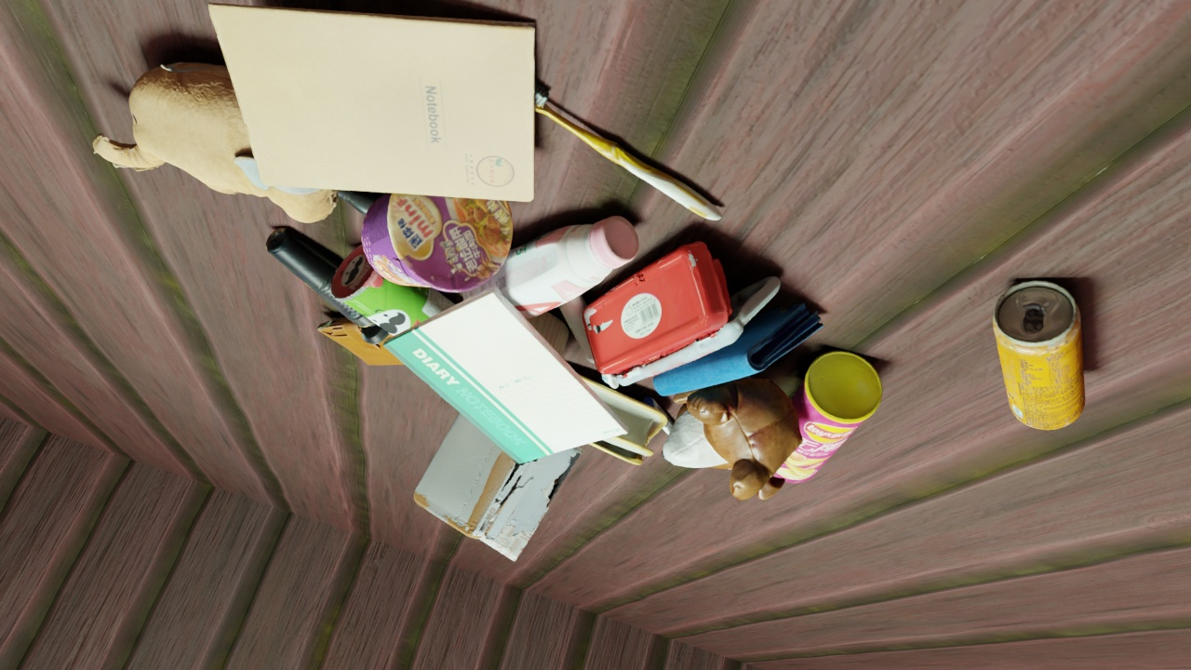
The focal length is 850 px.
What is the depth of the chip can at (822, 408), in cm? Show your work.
Opposite edges: (853, 353), (799, 482)
Real size across the line of sight ≈ 14.5 cm
Apparent size = √((853 - 799)² + (482 - 353)²) = 140 px
Depth = focal length × real size / apparent size = 850 × 14.5 / 140 = 88.0 cm
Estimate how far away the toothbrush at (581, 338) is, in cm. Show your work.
Opposite edges: (577, 297), (616, 389)
Real size across the line of sight ≈ 10.6 cm
Apparent size = √((616 - 577)² + (389 - 297)²) = 100 px
Depth = focal length × real size / apparent size = 850 × 10.6 / 100 = 90.1 cm
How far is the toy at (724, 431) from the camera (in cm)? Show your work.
Opposite edges: (666, 439), (801, 438)
Real size across the line of sight ≈ 13.8 cm
Apparent size = √((801 - 666)² + (439 - 438)²) = 135 px
Depth = focal length × real size / apparent size = 850 × 13.8 / 135 = 86.9 cm
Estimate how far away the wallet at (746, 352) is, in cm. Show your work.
Opposite edges: (664, 396), (811, 309)
Real size across the line of sight ≈ 15.5 cm
Apparent size = √((811 - 664)² + (396 - 309)²) = 171 px
Depth = focal length × real size / apparent size = 850 × 15.5 / 171 = 77.0 cm
